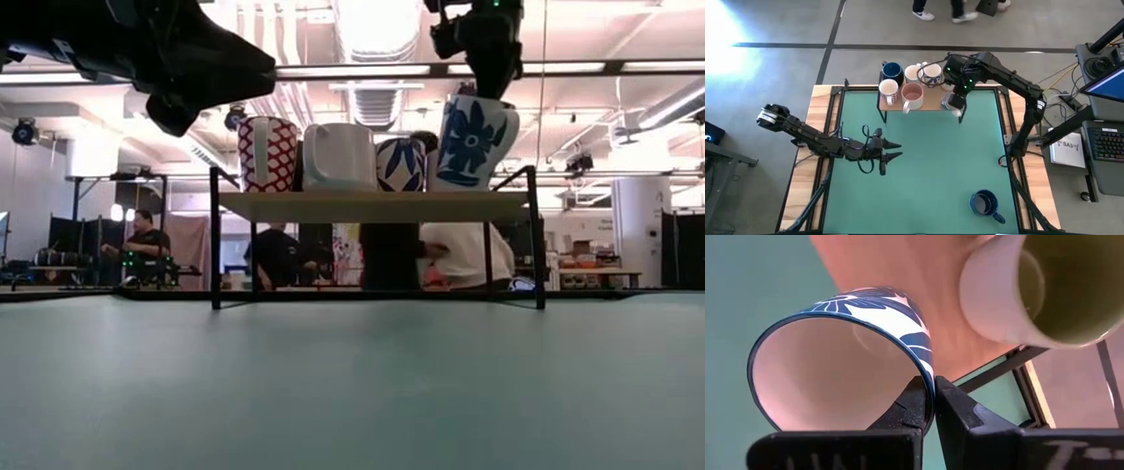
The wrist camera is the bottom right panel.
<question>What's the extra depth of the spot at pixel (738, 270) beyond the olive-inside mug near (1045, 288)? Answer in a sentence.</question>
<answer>The additional distance from the camera to the spot at pixel (738, 270), beyond the olive-inside mug near (1045, 288), is 0.093 meters.</answer>
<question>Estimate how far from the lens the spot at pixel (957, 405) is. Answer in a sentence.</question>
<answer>In this image, the depth of the spot at pixel (957, 405) is roughly 0.074 meters.</answer>
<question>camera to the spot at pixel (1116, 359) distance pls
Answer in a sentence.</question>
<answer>The range from the camera to the spot at pixel (1116, 359) is 1.507 meters.</answer>
